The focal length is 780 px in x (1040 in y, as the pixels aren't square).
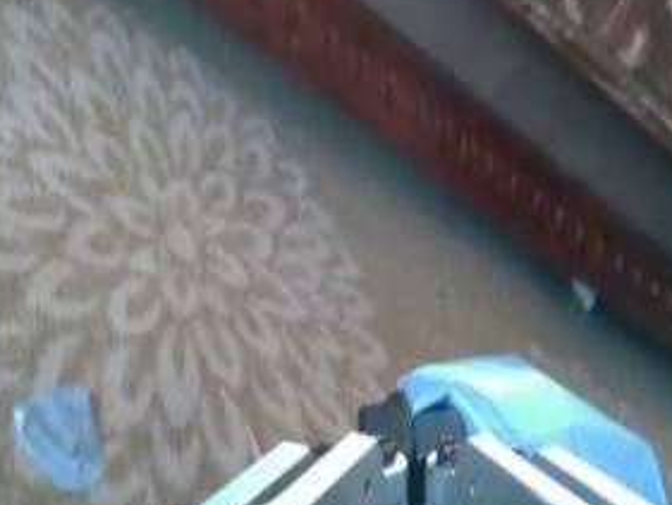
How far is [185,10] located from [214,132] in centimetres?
14.8

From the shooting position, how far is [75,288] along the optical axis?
0.558 m

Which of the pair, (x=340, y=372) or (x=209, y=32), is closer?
(x=340, y=372)

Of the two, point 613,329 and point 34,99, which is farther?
point 613,329

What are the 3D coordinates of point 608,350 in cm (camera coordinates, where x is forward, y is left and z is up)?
(114.7, -40.5, -10.8)

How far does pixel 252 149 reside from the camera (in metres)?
0.798

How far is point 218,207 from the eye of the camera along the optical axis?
0.714 meters

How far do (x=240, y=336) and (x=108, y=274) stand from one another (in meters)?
0.115

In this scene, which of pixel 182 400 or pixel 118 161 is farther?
pixel 118 161

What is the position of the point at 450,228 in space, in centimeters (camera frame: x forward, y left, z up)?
(101.0, -15.1, 2.4)

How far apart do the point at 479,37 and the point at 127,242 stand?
38.3 centimetres

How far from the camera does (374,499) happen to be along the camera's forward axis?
0.517 feet

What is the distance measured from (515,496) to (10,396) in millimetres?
408

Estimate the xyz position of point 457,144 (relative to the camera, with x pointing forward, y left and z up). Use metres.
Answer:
(0.837, -0.133, 0.088)

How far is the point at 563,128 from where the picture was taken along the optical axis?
0.864 m

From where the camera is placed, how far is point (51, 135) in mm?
619

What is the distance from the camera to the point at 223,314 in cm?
64.3

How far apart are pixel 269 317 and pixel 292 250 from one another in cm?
8.8

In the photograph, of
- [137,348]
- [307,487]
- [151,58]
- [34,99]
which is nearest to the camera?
[307,487]

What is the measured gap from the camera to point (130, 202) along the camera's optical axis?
0.640 meters

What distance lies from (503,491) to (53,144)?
0.536 metres

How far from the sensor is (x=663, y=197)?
95.0 cm

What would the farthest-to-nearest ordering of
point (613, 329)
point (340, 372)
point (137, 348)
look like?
point (613, 329) > point (340, 372) > point (137, 348)
